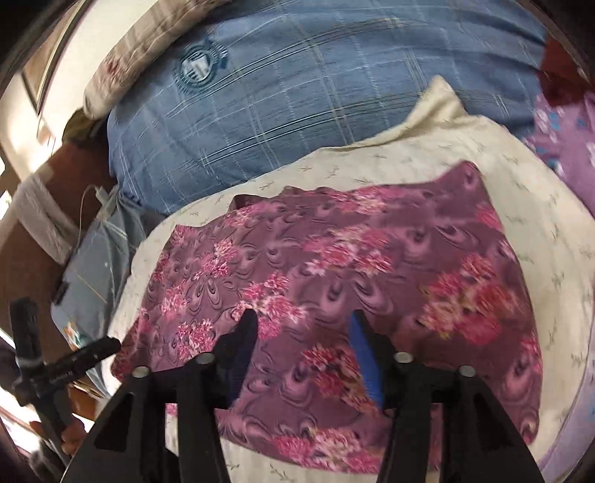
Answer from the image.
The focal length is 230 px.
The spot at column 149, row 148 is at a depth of 0.48 m.
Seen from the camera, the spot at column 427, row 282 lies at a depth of 0.14 m.
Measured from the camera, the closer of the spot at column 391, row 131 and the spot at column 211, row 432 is the spot at column 211, row 432.
